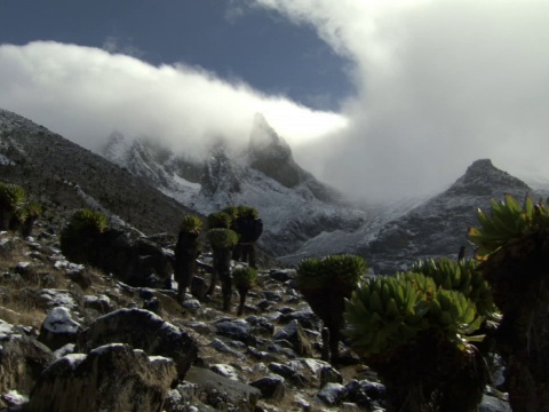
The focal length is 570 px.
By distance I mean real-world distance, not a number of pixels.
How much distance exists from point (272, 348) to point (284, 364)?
8.28ft

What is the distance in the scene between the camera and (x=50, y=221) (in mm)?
38538

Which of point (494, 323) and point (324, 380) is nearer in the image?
point (494, 323)

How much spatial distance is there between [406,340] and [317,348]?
13054mm

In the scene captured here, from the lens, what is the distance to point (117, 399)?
641cm

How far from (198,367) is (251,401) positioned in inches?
52.4

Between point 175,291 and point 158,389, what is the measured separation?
736 inches

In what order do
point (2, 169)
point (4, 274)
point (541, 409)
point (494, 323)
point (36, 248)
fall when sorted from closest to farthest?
point (541, 409), point (494, 323), point (4, 274), point (36, 248), point (2, 169)

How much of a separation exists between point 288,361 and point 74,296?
6597 mm

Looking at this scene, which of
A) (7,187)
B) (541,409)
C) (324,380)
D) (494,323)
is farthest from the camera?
(7,187)

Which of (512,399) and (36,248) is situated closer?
(512,399)

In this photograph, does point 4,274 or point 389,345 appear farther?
point 4,274

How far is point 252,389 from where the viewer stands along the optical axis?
32.4ft

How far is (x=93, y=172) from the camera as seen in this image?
246 ft

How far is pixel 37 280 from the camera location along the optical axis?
1281 centimetres

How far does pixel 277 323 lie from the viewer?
77.8 ft

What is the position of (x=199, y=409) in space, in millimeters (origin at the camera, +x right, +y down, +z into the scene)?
(-1049, 2842, 7900)

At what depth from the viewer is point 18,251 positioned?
16.6 metres

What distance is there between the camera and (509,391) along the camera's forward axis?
24.9 feet

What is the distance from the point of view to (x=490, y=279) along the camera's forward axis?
813cm

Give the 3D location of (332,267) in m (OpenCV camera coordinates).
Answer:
(1.81, 1.92, 17.79)

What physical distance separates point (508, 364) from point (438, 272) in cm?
214

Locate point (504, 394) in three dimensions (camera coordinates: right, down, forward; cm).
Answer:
(669, 546, 1655)
